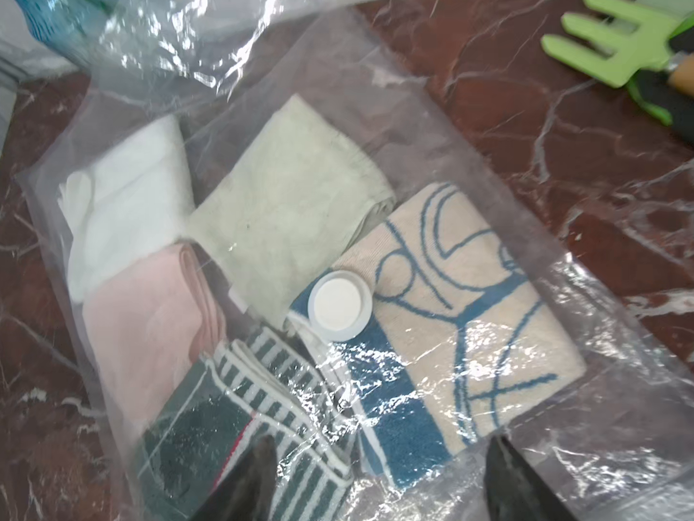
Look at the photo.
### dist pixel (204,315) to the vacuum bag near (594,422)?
392 mm

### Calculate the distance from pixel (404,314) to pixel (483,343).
66 mm

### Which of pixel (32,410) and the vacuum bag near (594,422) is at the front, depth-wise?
the vacuum bag near (594,422)

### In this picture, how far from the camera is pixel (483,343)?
243 mm

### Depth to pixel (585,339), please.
249 mm

